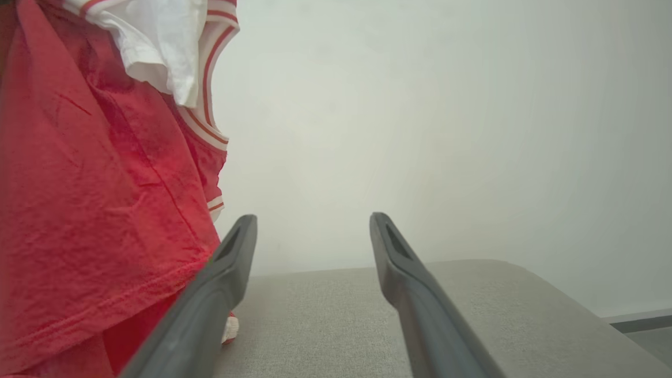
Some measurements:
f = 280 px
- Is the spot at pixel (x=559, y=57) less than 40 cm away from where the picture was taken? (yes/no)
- No.
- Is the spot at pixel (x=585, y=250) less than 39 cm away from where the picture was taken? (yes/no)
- No.
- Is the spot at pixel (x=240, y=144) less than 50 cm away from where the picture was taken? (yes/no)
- No.
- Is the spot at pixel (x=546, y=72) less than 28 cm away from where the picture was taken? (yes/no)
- No.
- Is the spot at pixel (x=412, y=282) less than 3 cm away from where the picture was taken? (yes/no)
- No.
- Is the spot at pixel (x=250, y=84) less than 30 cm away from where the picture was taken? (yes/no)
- No.
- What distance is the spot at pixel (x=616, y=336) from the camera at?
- 32.6 cm.
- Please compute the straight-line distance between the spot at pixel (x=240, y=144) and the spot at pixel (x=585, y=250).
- 85.3 cm.
